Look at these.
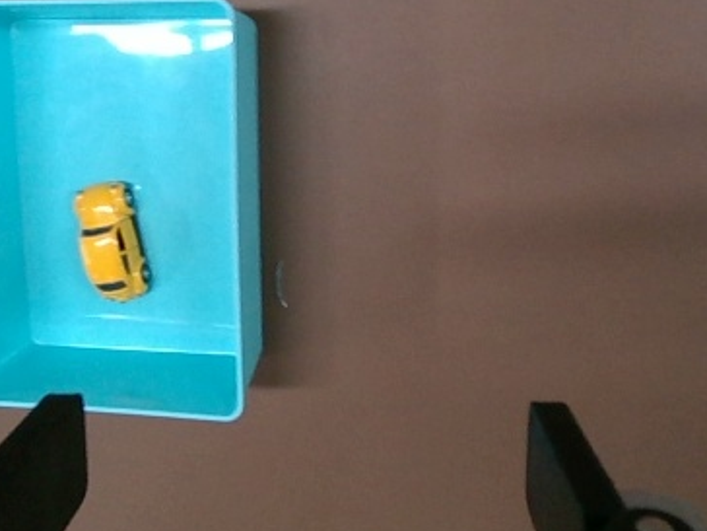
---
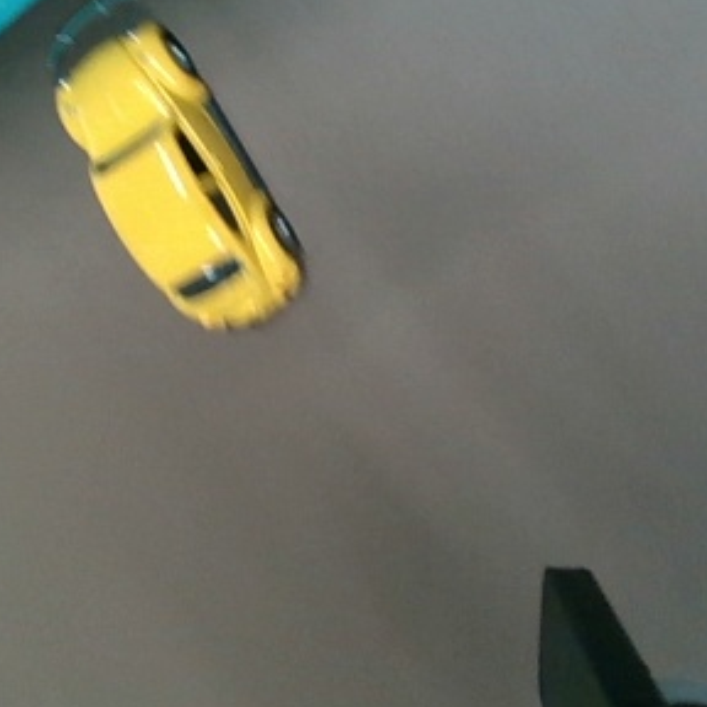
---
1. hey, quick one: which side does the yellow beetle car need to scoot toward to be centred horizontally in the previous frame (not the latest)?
Right
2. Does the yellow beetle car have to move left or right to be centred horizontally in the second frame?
Right
